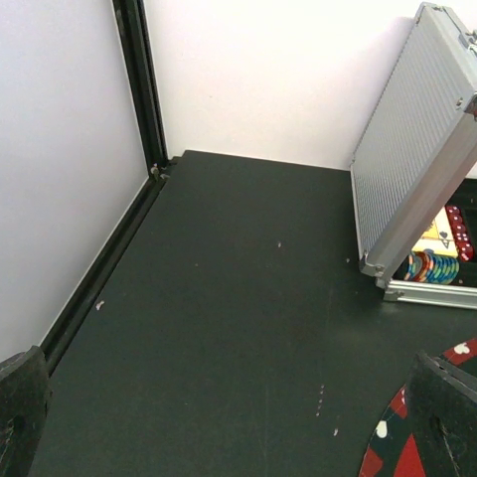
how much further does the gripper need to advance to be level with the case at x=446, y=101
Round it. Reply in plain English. Along where the gripper points, the separation between its tips and the case at x=446, y=101 is 25cm.
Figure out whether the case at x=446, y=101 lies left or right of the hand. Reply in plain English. To grasp the case at x=446, y=101, the jaws have to slide right.
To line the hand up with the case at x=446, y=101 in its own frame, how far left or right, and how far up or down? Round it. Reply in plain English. In the gripper frame, pointing the fingers straight at the case at x=446, y=101 calls for a shift of 17cm right and 4cm up.
